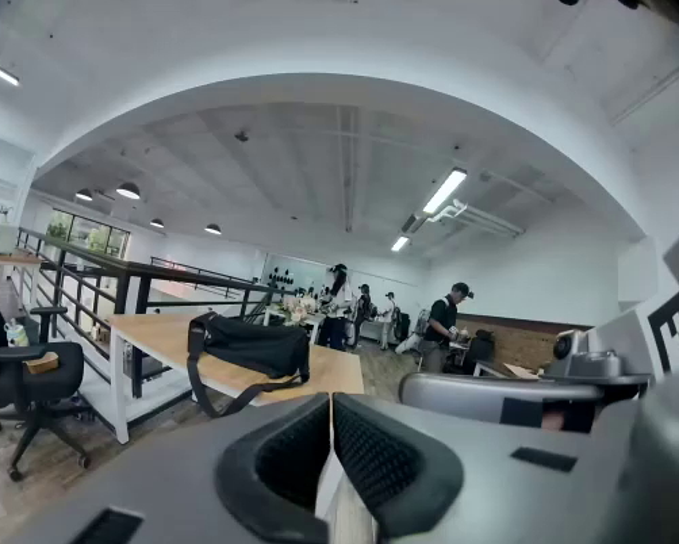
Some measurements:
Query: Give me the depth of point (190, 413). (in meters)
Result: I'd say 1.052 meters.
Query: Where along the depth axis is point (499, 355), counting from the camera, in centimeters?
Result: I'd say 260.3 centimeters.
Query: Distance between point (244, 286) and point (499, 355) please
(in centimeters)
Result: Somewhere around 380.9 centimeters.
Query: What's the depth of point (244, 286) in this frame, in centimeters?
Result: Depth: 218.3 centimeters.
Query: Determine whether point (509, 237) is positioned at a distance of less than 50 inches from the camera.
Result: No
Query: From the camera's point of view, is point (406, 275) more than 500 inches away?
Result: No
